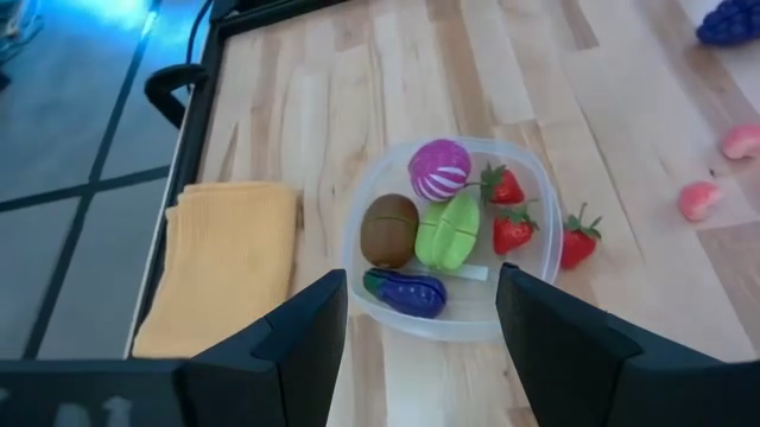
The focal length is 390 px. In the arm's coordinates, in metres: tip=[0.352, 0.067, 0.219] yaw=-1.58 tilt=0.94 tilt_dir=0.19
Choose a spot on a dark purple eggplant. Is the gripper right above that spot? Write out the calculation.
Dark purple eggplant: at (412, 294)
Going straight down, the gripper lands at: (475, 393)
Offset right in the image ≈ -0.038 m
Offset up in the image ≈ 0.069 m
Image right, in the arm's axes = (cos(yaw), sin(yaw)) = (cos(-1.58), sin(-1.58)) = (-0.009, -1.000)
Image up, in the arm's axes = (-sin(yaw), cos(yaw)) = (1.000, -0.009)
Move = offset right × image right + offset up × image up = -0.038 × (-0.009, -1.000) + 0.069 × (1.000, -0.009) = (0.069, 0.037) m
Target = tip + move = (0.352, 0.067) + (0.069, 0.037) = (0.421, 0.104) m
Distance to move = √(0.069² + 0.037²) = 0.078 m
Lined up (within 0.02 m)? 0.078 ≥ 0.02, so no
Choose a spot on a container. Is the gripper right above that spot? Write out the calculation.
Container: at (453, 330)
Going straight down, the gripper lands at: (475, 393)
Offset right in the image ≈ -0.008 m
Offset up in the image ≈ 0.035 m
Image right, in the arm's axes = (cos(yaw), sin(yaw)) = (cos(-1.58), sin(-1.58)) = (-0.009, -1.000)
Image up, in the arm's axes = (-sin(yaw), cos(yaw)) = (1.000, -0.009)
Move = offset right × image right + offset up × image up = -0.008 × (-0.009, -1.000) + 0.035 × (1.000, -0.009) = (0.035, 0.008) m
Target = tip + move = (0.352, 0.067) + (0.035, 0.008) = (0.387, 0.075) m
Distance to move = √(0.035² + 0.008²) = 0.036 m
Lined up (within 0.02 m)? 0.036 ≥ 0.02, so no
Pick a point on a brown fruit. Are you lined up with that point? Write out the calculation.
Brown fruit: at (392, 217)
Going straight down, the gripper lands at: (475, 393)
Offset right in the image ≈ -0.048 m
Offset up in the image ≈ 0.129 m
Image right, in the arm's axes = (cos(yaw), sin(yaw)) = (cos(-1.58), sin(-1.58)) = (-0.009, -1.000)
Image up, in the arm's axes = (-sin(yaw), cos(yaw)) = (1.000, -0.009)
Move = offset right × image right + offset up × image up = -0.048 × (-0.009, -1.000) + 0.129 × (1.000, -0.009) = (0.129, 0.047) m
Target = tip + move = (0.352, 0.067) + (0.129, 0.047) = (0.481, 0.114) m
Distance to move = √(0.129² + 0.047²) = 0.137 m
Lined up (within 0.02 m)? 0.137 ≥ 0.02, so no
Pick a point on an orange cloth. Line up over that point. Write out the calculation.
Orange cloth: at (230, 220)
Going straight down, the gripper lands at: (475, 393)
Offset right in the image ≈ -0.223 m
Offset up in the image ≈ 0.165 m
Image right, in the arm's axes = (cos(yaw), sin(yaw)) = (cos(-1.58), sin(-1.58)) = (-0.009, -1.000)
Image up, in the arm's axes = (-sin(yaw), cos(yaw)) = (1.000, -0.009)
Move = offset right × image right + offset up × image up = -0.223 × (-0.009, -1.000) + 0.165 × (1.000, -0.009) = (0.167, 0.222) m
Target = tip + move = (0.352, 0.067) + (0.167, 0.222) = (0.519, 0.289) m
Distance to move = √(0.167² + 0.222²) = 0.278 m
Lined up to begin with (within 0.02 m)? 0.278 ≥ 0.02, so no
